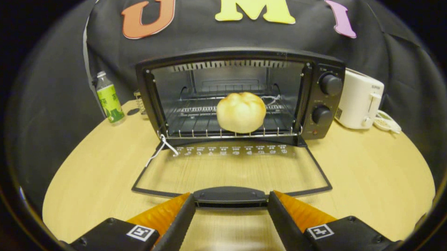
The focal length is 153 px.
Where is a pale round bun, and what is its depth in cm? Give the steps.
Pixel: (240, 112)
Edge pixels: (216, 112), (266, 112)
Span in pixels = 266 − 216 = 50 px
Real span ≈ 6.9 cm
Distance from the camera = focal length × real span / span in pixels = 153 × 6.9 / 50 = 21.1 cm
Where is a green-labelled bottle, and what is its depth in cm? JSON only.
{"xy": [109, 99], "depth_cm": 33.6}
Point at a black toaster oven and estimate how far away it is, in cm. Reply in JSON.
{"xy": [292, 58], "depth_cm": 16.9}
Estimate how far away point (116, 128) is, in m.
0.393
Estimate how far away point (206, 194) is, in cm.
15.4
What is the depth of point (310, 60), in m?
0.169
